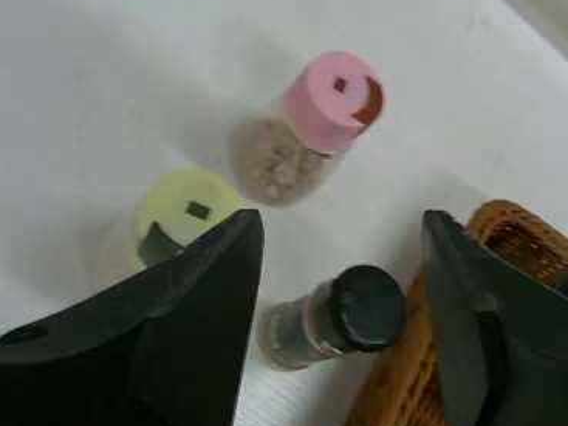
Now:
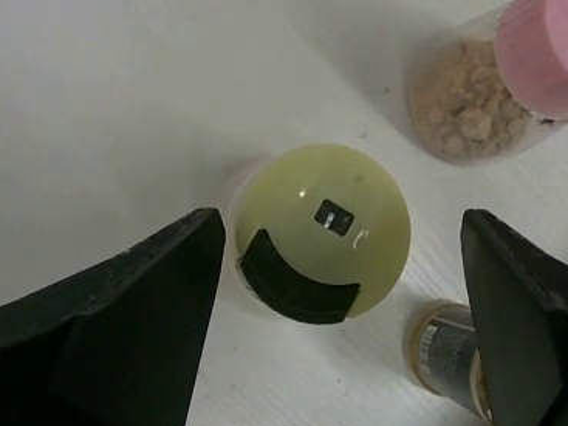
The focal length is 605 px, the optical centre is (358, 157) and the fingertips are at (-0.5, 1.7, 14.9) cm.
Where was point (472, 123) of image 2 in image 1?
[282, 173]
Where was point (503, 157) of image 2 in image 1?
[308, 194]
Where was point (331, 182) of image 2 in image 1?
[192, 190]
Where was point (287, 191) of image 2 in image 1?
[164, 199]
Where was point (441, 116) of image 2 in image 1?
[259, 173]
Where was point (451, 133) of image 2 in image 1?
[268, 184]
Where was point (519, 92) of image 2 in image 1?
[304, 139]
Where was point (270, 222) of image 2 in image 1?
[157, 217]
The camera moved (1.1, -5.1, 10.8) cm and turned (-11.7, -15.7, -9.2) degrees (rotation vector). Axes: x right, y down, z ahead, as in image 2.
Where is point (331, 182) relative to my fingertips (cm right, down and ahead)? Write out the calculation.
Same point in image 1: (192, 190)
Lens distortion: small
With the camera's turn undone = (192, 190) rotated by (11.7, 15.7, 9.2) degrees = (367, 53)
Disparity in y = 53 - 182 = -129 px
Pixels from centre = 53 - 157 = -104 px
Depth = (focal length × move down - pixels from centre × move ahead) / disparity = (605 × (-5.1) - (-104) × 10.8) / (-129) = (-3085.5 - (-1123.2)) / (-129) = -1962.3 / (-129) = 15.2 cm
Right of the camera = (x - centre x) × depth / focal length = (331 - 358) × 15.2 / 605 = -0.7 cm
Down from the camera = (y - centre y) × depth / focal length = (182 - 157) × 15.2 / 605 = 0.6 cm
Offset = (right, down, depth) - fingertips = (-0.7, 0.6, 15.2) - (-0.5, 1.7, 14.9) = (-0.2, -1.1, 0.3) cm
Between the fingers? maybe
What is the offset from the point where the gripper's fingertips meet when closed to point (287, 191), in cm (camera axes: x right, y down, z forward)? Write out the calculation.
Same point in image 1: (164, 199)
Lens distortion: small
With the camera's turn undone = (164, 199) rotated by (11.7, 15.7, 9.2) degrees = (341, 58)
Disparity in y = 58 - 191 = -133 px
Pixels from centre = 58 - 157 = -99 px
Depth = (focal length × move down - pixels from centre × move ahead) / disparity = (605 × (-5.1) - (-99) × 10.8) / (-133) = (-3085.5 - (-1069.2)) / (-133) = -2016.3 / (-133) = 15.2 cm
Right of the camera = (x - centre x) × depth / focal length = (287 - 358) × 15.2 / 605 = -1.8 cm
Down from the camera = (y - centre y) × depth / focal length = (191 - 157) × 15.2 / 605 = 0.9 cm
Offset = (right, down, depth) - fingertips = (-1.8, 0.9, 15.2) - (-0.5, 1.7, 14.9) = (-1.3, -0.8, 0.3) cm
Between the fingers? maybe
